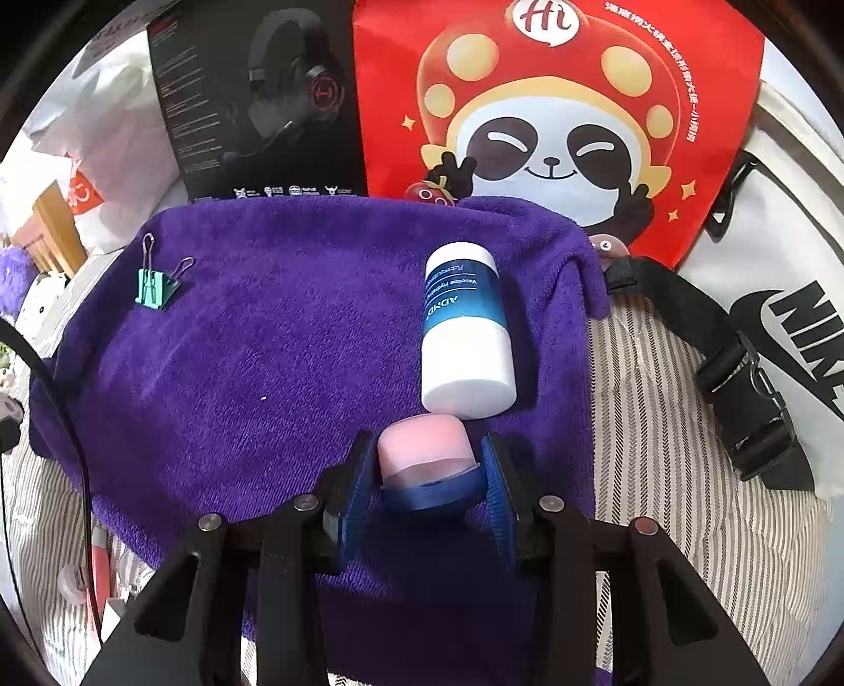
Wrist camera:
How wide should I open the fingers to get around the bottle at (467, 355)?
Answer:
3 cm
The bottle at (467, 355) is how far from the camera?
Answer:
I'd estimate 11 cm.
